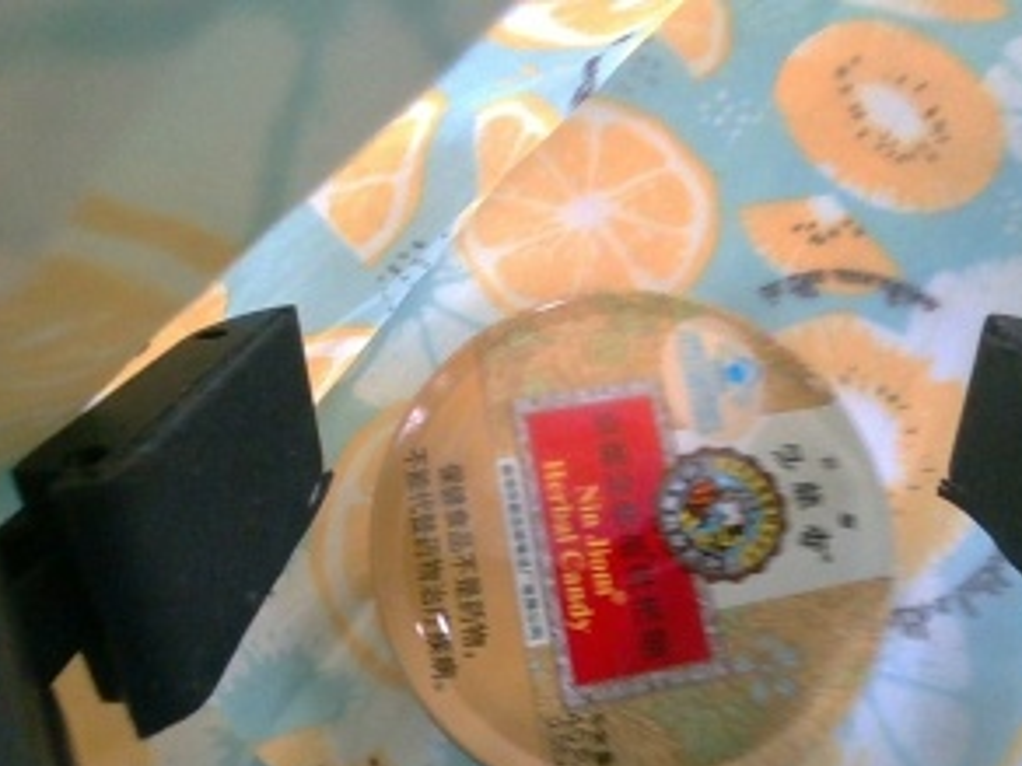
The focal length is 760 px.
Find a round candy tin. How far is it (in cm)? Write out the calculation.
Location: (631, 543)
Edge pixels: (388, 637), (873, 475)
Apparent span = √((873 - 388)² + (637 - 475)²) = 511 px
Physical span ≈ 6.8 cm
Distance from the camera = focal length × physical span / apparent span = 760 × 6.8 / 511 = 10.1 cm
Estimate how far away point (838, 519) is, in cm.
10.3
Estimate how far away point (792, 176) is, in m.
0.150
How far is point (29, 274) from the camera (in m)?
0.127
